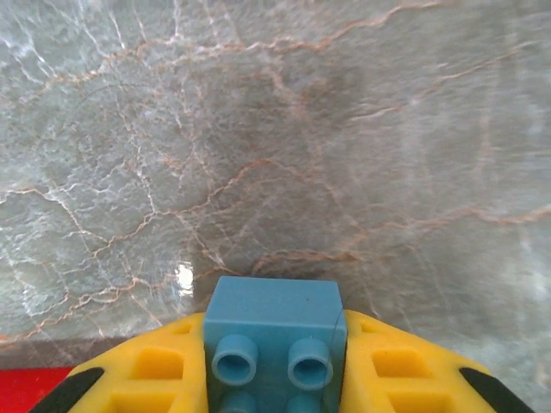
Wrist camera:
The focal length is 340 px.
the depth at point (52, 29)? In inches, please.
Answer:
approx. 3.2 in
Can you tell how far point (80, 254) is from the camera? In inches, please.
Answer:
approx. 3.8 in
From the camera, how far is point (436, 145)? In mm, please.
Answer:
approx. 83 mm
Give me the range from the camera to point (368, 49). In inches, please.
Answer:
approx. 3.1 in
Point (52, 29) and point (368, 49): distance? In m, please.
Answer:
approx. 0.076 m
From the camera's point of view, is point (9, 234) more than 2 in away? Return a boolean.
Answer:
true
